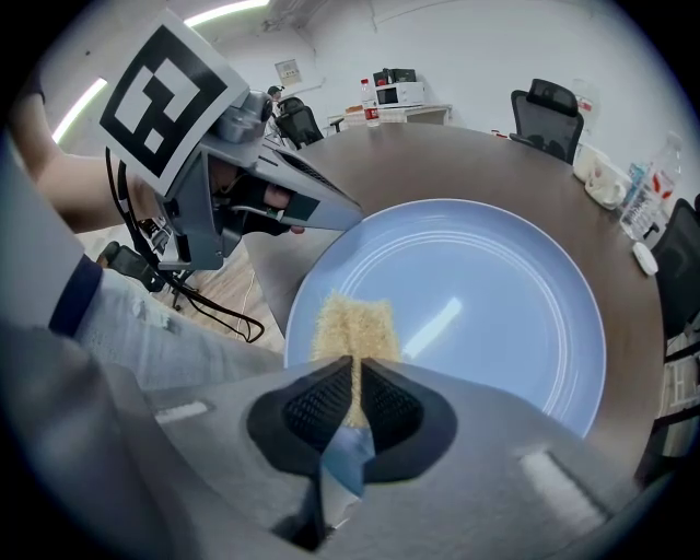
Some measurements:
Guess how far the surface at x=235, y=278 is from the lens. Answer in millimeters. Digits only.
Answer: 1560
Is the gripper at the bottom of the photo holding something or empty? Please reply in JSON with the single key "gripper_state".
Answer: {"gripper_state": "holding something"}
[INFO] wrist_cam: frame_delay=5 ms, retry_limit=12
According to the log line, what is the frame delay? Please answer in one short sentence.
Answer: The frame delay is 5 ms.
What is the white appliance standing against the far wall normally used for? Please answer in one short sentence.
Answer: It is a microwave oven, which is normally used for heating food.
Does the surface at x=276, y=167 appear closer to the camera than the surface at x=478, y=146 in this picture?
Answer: yes
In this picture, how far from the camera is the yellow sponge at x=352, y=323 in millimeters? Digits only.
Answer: 126
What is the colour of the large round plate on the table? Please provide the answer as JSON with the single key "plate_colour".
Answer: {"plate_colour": "blue"}
